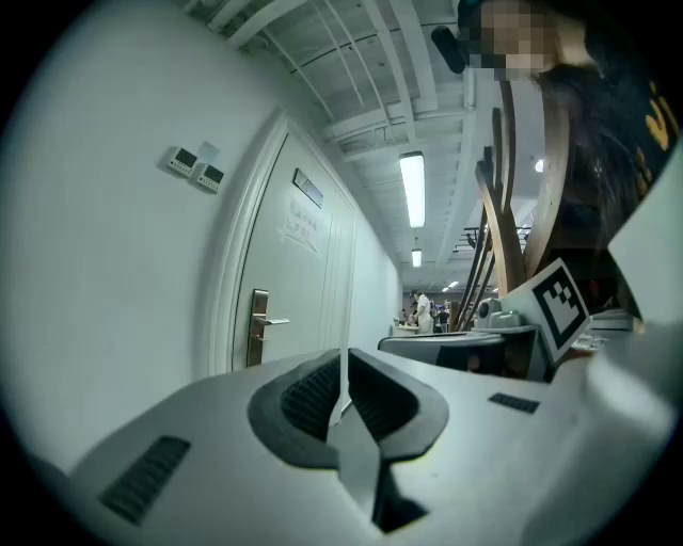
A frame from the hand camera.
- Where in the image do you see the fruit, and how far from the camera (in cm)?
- I don't see any fruit in this image.
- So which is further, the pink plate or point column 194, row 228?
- This image doesn't seem to have a pink plate in it.
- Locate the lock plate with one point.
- column 257, row 327
